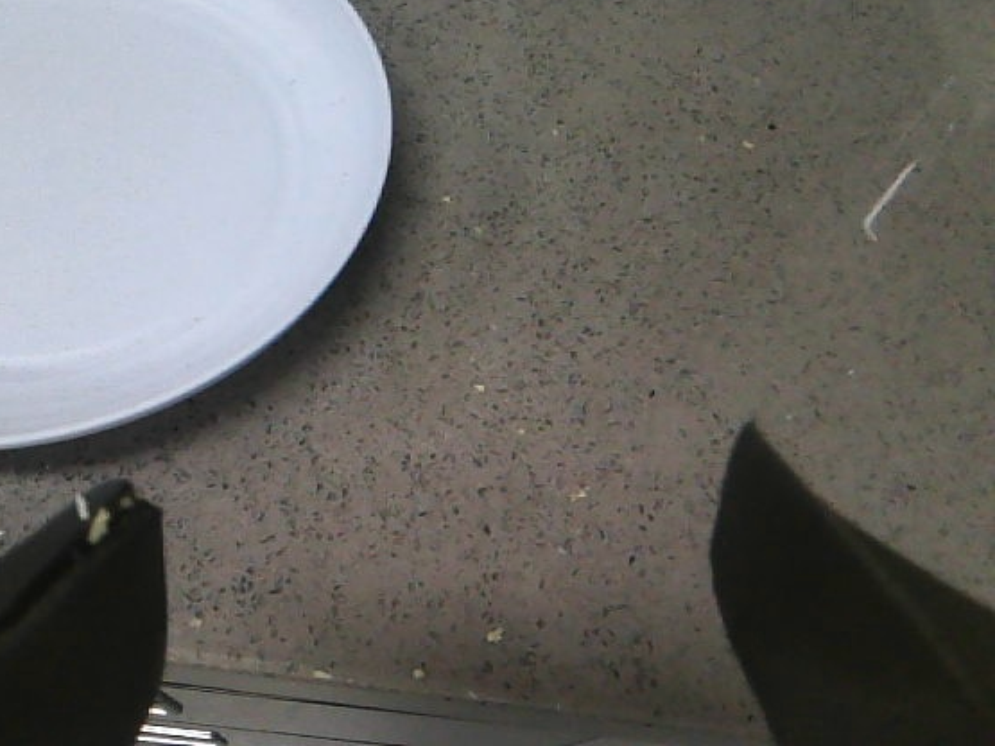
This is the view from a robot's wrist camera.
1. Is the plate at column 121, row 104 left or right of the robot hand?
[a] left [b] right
[a] left
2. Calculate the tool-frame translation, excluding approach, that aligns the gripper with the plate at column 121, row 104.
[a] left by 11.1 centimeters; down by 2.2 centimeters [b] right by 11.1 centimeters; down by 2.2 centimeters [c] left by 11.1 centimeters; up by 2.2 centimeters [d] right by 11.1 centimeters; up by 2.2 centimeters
[c] left by 11.1 centimeters; up by 2.2 centimeters
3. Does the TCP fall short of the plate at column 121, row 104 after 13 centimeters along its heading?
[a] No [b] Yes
[b] Yes
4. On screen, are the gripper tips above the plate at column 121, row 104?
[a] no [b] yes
[a] no
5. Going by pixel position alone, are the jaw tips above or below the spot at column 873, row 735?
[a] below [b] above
[b] above
